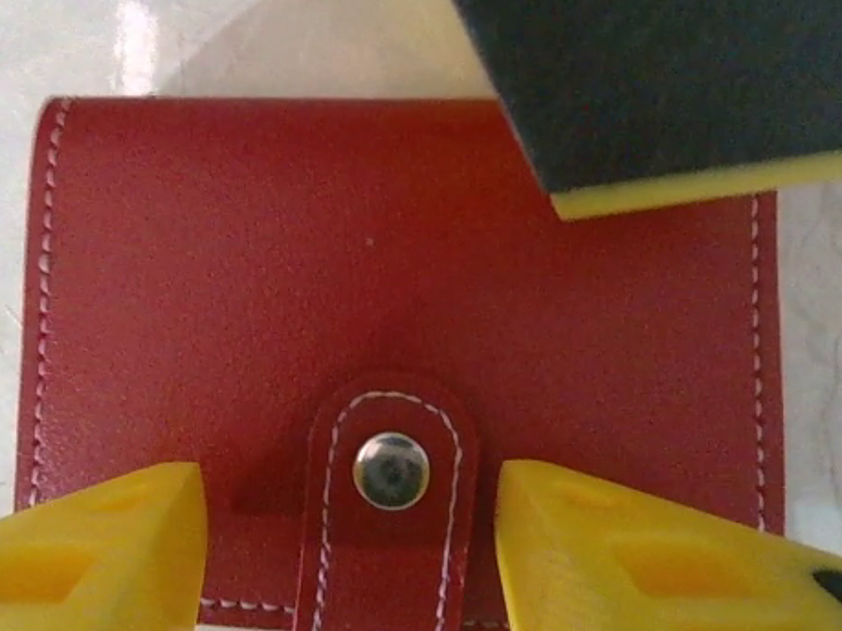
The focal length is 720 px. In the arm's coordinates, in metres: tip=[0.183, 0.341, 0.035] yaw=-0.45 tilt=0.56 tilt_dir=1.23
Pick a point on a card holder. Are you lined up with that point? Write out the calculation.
Card holder: at (255, 265)
Going straight down, the gripper lands at: (349, 501)
Error right in the picture ≈ -0.013 m
Error up in the picture ≈ 0.031 m
Picture right, in the arm's axes = (cos(yaw), sin(yaw)) = (cos(-0.45), sin(-0.45)) = (0.900, -0.435)
Picture up, in the arm's axes = (-sin(yaw), cos(yaw)) = (0.435, 0.900)
Move = error right × picture right + error up × picture up = -0.013 × (0.900, -0.435) + 0.031 × (0.435, 0.900) = (0.002, 0.034) m
Goal = tip + move = (0.183, 0.341) + (0.002, 0.034) = (0.185, 0.375) m
Distance to move = √(0.002² + 0.034²) = 0.034 m
Lined up (within 0.02 m)? 0.034 ≥ 0.02, so no
